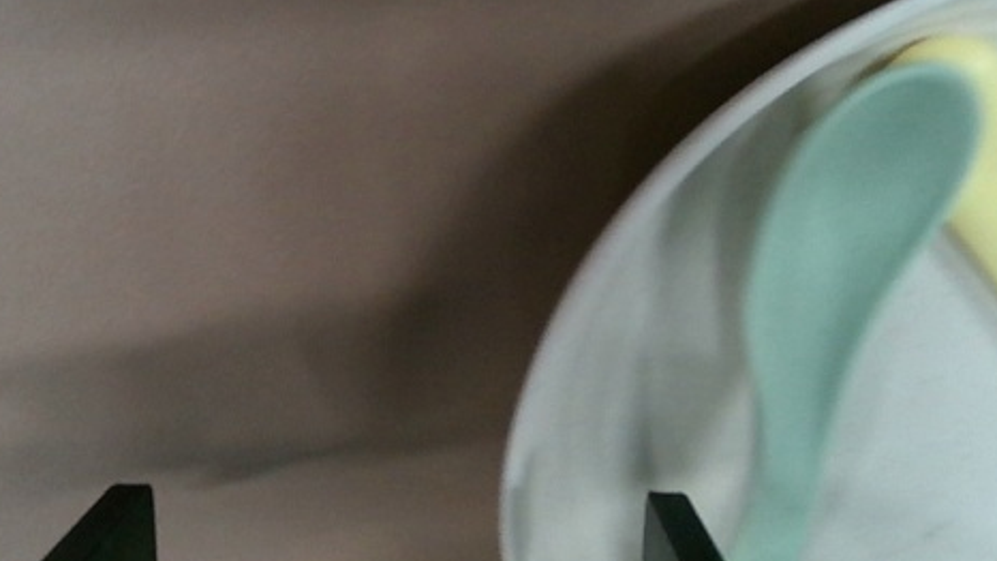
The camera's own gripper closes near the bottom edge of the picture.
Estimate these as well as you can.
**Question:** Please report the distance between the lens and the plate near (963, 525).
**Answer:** 8 inches

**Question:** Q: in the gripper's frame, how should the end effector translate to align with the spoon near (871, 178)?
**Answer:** right 3 inches; up 3 inches

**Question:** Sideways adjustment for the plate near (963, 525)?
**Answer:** right 5 inches

